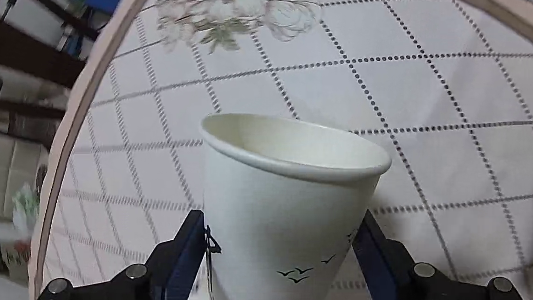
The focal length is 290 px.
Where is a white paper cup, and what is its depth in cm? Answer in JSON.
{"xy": [281, 228], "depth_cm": 8.1}
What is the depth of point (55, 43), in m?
1.454
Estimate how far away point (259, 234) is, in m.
0.083
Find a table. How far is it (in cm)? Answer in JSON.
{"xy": [416, 84], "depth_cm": 19.4}
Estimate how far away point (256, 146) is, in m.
0.133
